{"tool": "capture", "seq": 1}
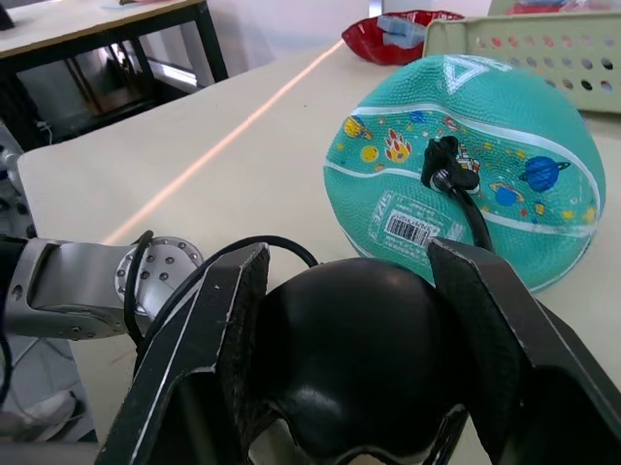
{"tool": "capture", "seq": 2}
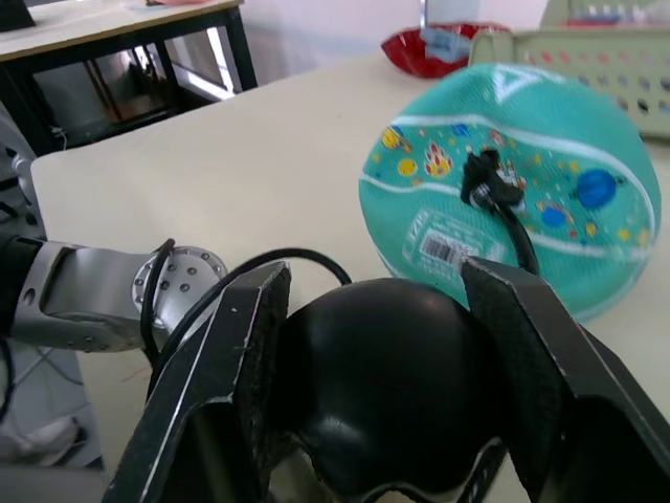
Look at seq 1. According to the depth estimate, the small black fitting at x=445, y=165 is 218 millimetres from the camera.
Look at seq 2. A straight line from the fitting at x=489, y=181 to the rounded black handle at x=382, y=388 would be 174 millimetres long.
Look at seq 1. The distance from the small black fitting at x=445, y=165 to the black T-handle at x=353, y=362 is 177 millimetres.
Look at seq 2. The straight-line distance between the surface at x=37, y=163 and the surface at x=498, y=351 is 766 millimetres.
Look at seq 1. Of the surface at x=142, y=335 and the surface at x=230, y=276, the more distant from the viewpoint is the surface at x=142, y=335.
